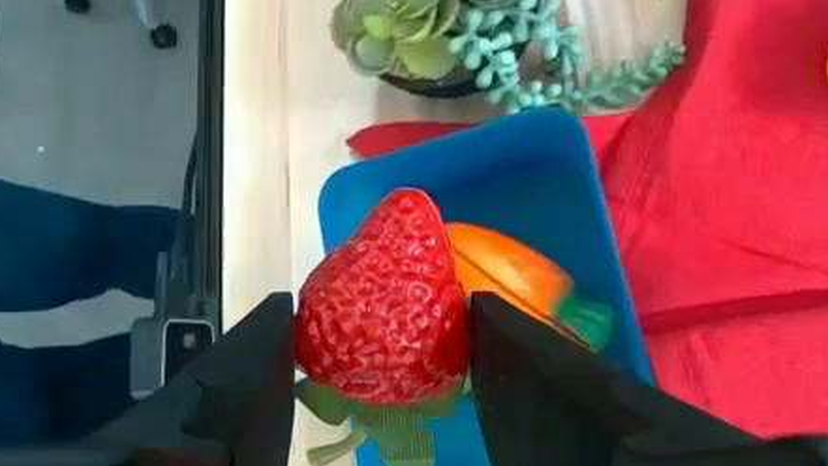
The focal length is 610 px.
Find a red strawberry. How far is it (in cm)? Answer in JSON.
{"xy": [383, 316], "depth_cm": 9.3}
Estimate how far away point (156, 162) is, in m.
1.54
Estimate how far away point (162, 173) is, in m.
1.53
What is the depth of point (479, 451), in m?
0.31
